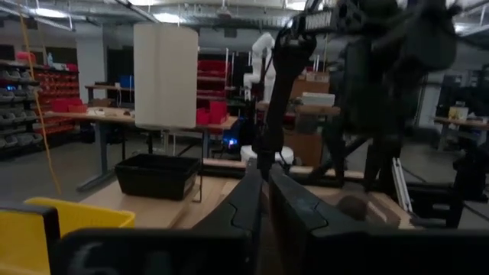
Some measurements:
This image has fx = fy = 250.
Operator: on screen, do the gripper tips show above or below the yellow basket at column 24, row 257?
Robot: In the image, the gripper tips are above the yellow basket at column 24, row 257.
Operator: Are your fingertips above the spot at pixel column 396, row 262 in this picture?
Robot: Yes.
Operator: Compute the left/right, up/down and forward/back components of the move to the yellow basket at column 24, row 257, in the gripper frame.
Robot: You'd move 192 millimeters to the left, 103 millimeters down and 59 millimeters forward.
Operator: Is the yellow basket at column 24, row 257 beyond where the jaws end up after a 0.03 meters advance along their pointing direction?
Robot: Yes
